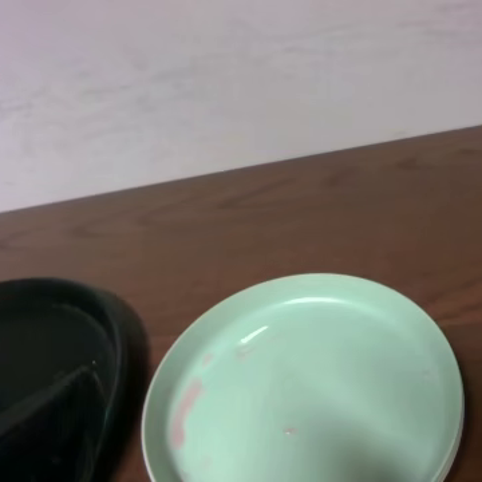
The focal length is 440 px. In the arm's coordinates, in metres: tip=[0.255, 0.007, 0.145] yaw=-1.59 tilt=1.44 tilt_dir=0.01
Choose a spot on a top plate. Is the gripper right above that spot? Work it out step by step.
Top plate: at (309, 382)
Spot straight below the gripper: below the image
Error right in the image: about -0.025 m
Error up in the image: about 0.123 m
Image right, in the arm's axes = (cos(yaw), sin(yaw)) = (cos(-1.59), sin(-1.59)) = (-0.019, -1.000)
Image up, in the arm's axes = (-sin(yaw), cos(yaw)) = (1.000, -0.019)
Move = error right * image right + error up * image up = -0.025 * (-0.019, -1.000) + 0.123 * (1.000, -0.019) = (0.123, 0.023) m
Target = tip + move = (0.255, 0.007) + (0.123, 0.023) = (0.378, 0.030) m
Length of the move = sqrt(0.123^2 + 0.023^2) = 0.125 m
Lined up (within 0.02 m)? 0.125 >= 0.02, so no
